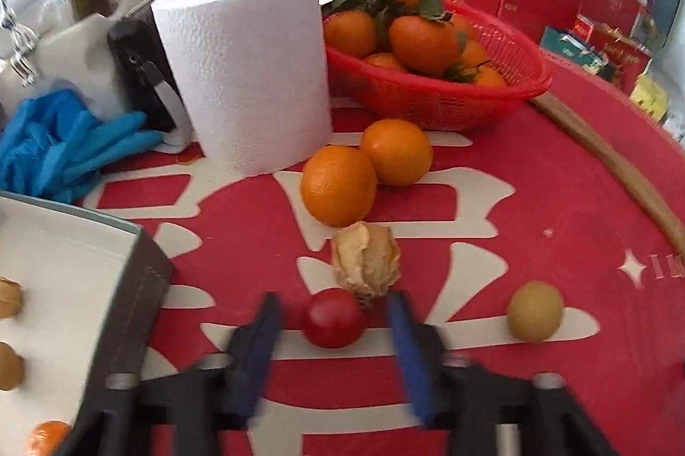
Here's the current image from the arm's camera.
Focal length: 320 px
> In physical terms, which is narrower: the paper towel roll or the brown longan?
The brown longan
> Which way along the image's horizontal axis does the paper towel roll need to go to meet the husked physalis? Reply with left or right.
Right
> Would the red cherry tomato at (332, 318) be too wide for fingers opened to 1 cm?
Yes
> If the robot picked up the brown longan, would it need to carry it left or right to reach the paper towel roll?
Left
